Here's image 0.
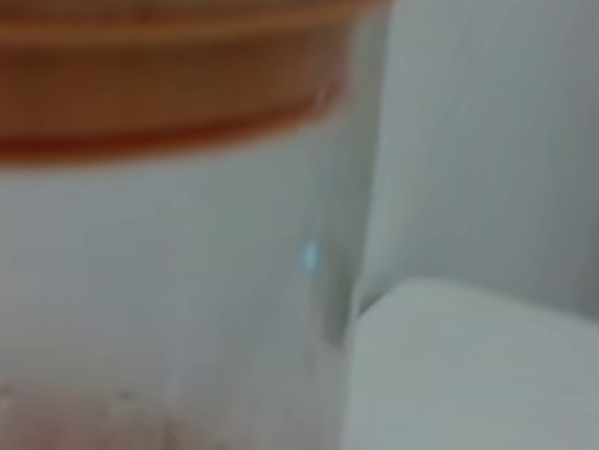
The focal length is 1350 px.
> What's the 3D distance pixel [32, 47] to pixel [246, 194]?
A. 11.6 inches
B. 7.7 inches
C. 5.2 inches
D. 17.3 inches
D. 17.3 inches
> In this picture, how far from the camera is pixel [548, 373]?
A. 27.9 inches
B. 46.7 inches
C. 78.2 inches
A. 27.9 inches
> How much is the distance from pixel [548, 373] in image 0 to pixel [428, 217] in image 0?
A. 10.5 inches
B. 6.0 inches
B. 6.0 inches
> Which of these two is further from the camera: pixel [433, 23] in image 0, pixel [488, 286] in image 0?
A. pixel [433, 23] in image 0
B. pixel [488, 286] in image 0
B. pixel [488, 286] in image 0
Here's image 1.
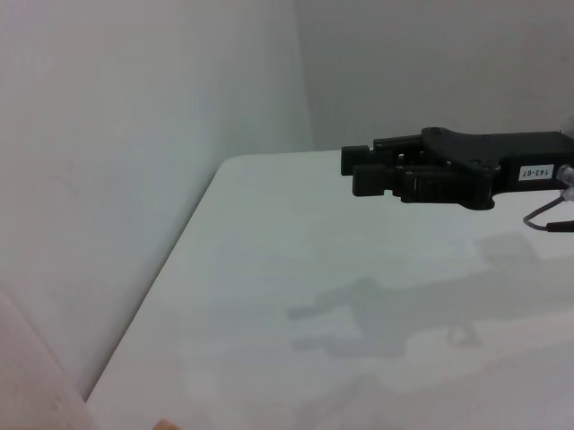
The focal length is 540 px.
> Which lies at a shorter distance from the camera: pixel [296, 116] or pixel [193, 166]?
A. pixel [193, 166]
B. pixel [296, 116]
A. pixel [193, 166]
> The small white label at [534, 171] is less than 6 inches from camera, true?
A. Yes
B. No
B. No
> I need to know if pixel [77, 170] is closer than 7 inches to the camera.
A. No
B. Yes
A. No
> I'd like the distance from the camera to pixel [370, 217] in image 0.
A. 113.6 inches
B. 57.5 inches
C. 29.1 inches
C. 29.1 inches
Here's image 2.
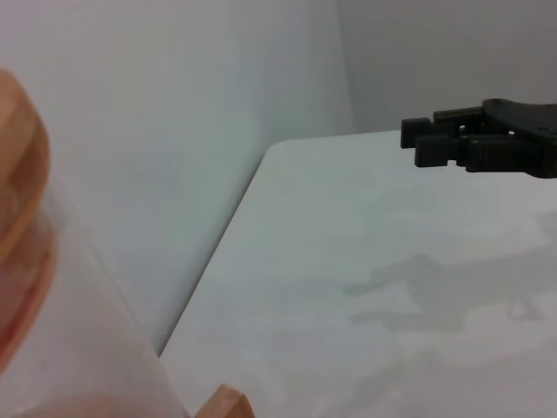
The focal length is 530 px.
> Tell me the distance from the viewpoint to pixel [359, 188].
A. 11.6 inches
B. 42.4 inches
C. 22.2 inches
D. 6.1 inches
C. 22.2 inches
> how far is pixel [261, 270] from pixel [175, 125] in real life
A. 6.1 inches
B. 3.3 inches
A. 6.1 inches
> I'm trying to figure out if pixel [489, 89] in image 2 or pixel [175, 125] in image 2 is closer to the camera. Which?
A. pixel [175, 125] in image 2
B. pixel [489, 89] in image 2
A. pixel [175, 125] in image 2
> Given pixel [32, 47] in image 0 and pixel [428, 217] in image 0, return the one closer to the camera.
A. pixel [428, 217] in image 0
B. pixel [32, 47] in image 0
B. pixel [32, 47] in image 0
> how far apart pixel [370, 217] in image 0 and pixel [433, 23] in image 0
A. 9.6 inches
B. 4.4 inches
B. 4.4 inches
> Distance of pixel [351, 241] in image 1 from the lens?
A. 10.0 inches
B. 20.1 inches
B. 20.1 inches
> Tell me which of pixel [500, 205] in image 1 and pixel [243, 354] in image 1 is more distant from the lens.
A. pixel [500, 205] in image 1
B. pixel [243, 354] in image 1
A. pixel [500, 205] in image 1
